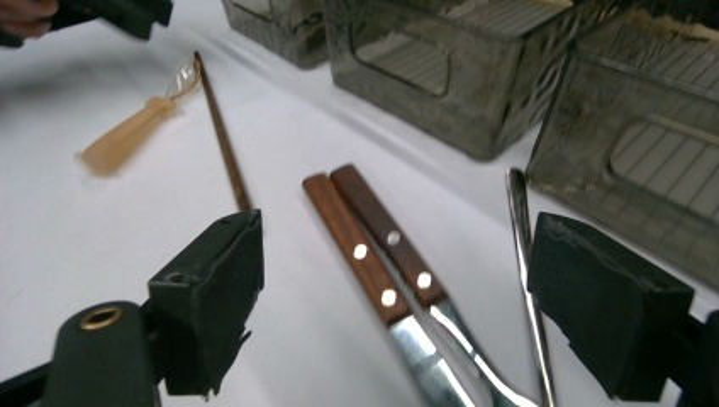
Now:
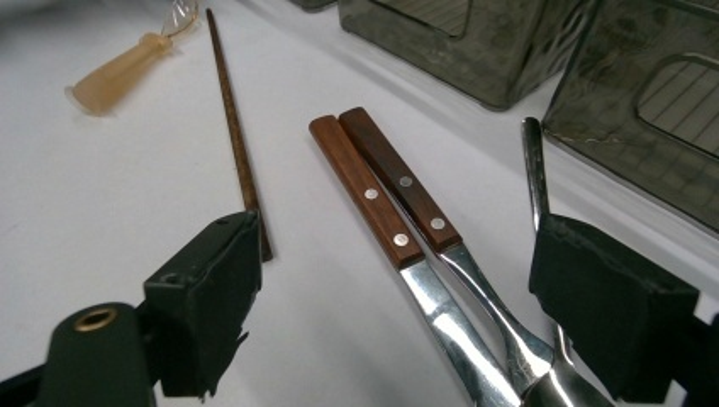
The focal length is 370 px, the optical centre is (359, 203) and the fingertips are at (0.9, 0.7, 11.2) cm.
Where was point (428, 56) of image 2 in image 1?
[415, 111]
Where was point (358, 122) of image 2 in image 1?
[348, 178]
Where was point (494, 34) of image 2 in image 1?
[473, 92]
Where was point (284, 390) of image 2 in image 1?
out of view
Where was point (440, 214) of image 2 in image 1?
[426, 268]
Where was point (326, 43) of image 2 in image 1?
[320, 99]
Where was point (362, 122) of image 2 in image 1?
[352, 178]
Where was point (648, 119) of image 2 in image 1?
[622, 172]
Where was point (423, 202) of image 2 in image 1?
[409, 256]
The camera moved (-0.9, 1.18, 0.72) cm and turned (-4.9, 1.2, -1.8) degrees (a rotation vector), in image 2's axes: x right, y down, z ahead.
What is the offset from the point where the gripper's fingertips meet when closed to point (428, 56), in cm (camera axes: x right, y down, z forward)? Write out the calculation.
In image 1: (415, 111)
Lens distortion: small
Without the rotation = (415, 111) rotated by (4.9, -1.2, 1.8) degrees = (412, 79)
Parallax in y = 79 - 56 = 23 px
Pixels from centre = 79 - 203 = -124 px
Depth = (focal length × move down - pixels from centre × move ahead) / parallax = (370 × 1.18 - (-124) × 0.72) / 23 = (436.6 - (-89.28)) / 23 = 525.88 / 23 = 22.9 cm
Right of the camera = (x - centre x) × depth / focal length = (428 - 359) × 22.9 / 370 = 4.3 cm
Down from the camera = (y - centre y) × depth / focal length = (56 - 203) × 22.9 / 370 = -9.1 cm
Offset = (right, down, depth) - fingertips = (4.3, -9.1, 22.9) - (0.9, 0.7, 11.2) = (3.4, -9.8, 11.7) cm
If I closed now, would that point be between the fingertips? no
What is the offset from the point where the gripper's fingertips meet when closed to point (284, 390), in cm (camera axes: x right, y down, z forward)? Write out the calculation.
In image 1: out of view, so can't triangulate
Depth ≈ 12.7 cm
Right of the camera = (x - centre x) × depth / focal length = (284 - 359) × 12.7 / 370 = -2.6 cm
Down from the camera = (y - centre y) × depth / focal length = (390 - 203) × 12.7 / 370 = 6.4 cm
Offset = (right, down, depth) - fingertips = (-2.6, 6.4, 12.7) - (0.9, 0.7, 11.2) = (-3.5, 5.7, 1.5) cm
If I closed now, would that point be between the fingertips? no
